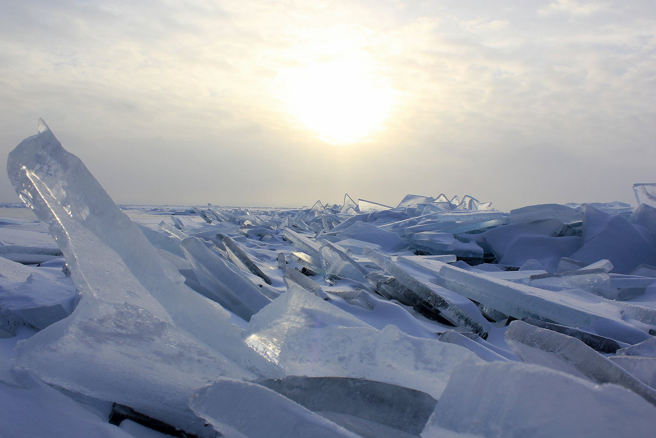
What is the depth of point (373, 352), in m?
0.671
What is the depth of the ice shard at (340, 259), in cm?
207.4
